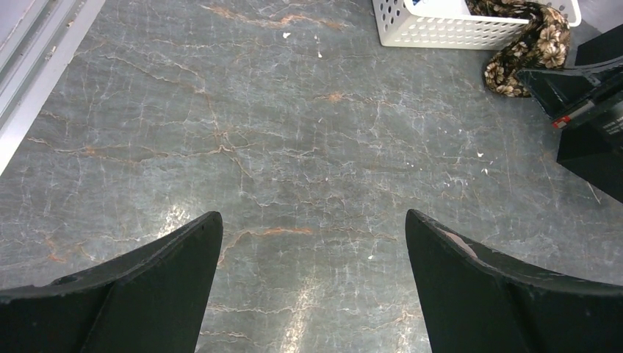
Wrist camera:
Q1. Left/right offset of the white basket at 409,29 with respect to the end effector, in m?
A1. 0.118 m right

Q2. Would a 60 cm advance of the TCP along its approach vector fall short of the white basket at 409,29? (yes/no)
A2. No

